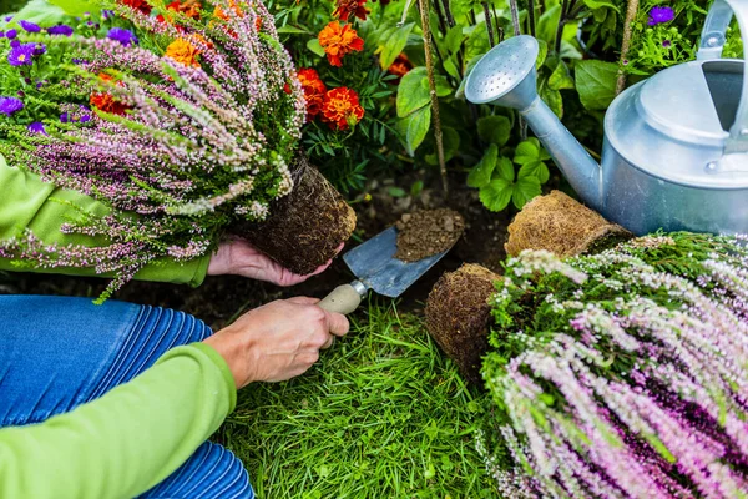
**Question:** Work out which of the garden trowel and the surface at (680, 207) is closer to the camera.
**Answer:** the surface at (680, 207)

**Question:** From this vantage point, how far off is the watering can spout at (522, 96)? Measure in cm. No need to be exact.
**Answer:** roughly 106 centimeters

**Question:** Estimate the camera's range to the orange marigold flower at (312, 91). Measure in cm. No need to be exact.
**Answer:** roughly 114 centimeters

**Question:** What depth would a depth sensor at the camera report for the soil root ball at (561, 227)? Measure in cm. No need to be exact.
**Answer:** roughly 111 centimeters

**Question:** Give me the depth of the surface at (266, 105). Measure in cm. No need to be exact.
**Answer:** roughly 106 centimeters

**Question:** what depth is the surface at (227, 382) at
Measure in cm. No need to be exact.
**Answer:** roughly 103 centimeters

